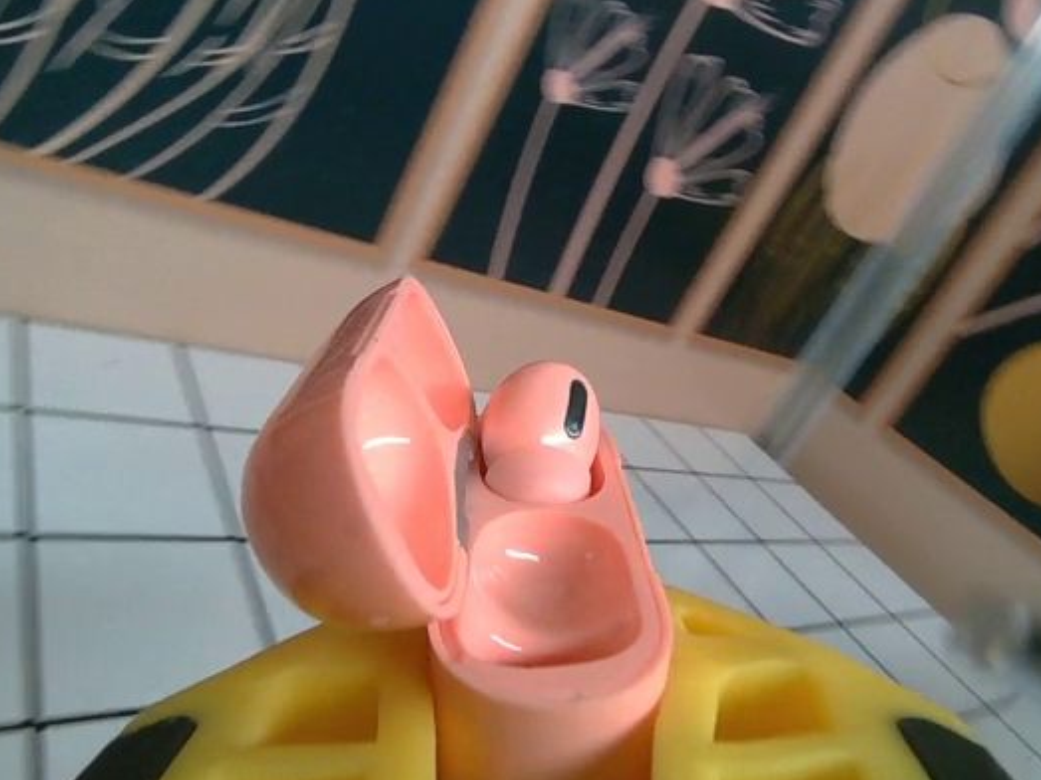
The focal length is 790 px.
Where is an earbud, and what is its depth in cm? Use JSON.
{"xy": [542, 420], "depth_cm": 9.3}
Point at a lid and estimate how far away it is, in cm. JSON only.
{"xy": [359, 460], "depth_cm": 6.3}
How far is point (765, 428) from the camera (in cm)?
101.3
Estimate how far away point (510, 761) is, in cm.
6.5
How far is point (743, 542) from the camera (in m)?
0.72
